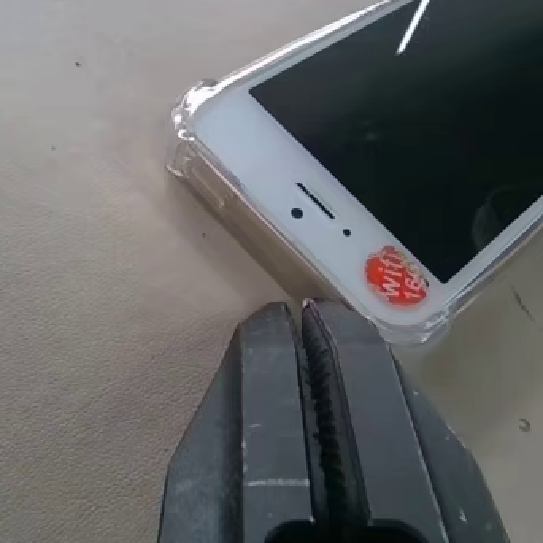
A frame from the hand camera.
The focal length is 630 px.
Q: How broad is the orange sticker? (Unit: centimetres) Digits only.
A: 1.1
